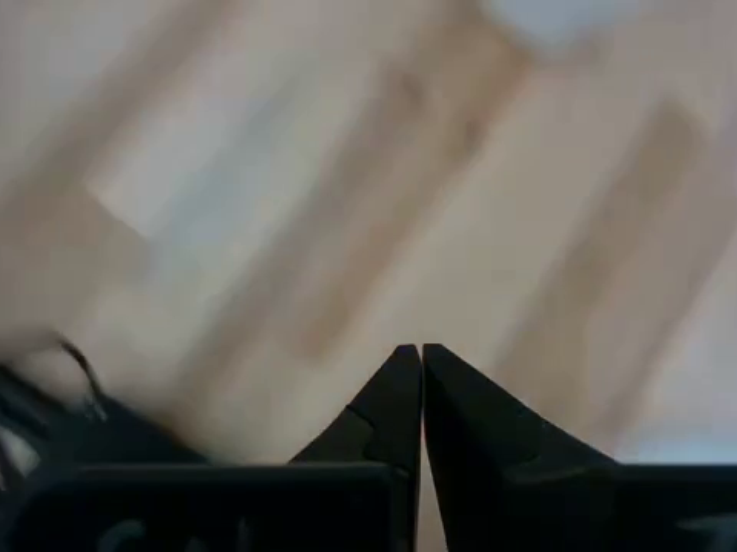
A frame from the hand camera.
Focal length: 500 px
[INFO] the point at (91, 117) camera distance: 11.7 inches.
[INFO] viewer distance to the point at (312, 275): 12.4 inches.
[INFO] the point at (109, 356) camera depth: 11.5 inches.
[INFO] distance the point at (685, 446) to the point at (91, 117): 17.9 inches.
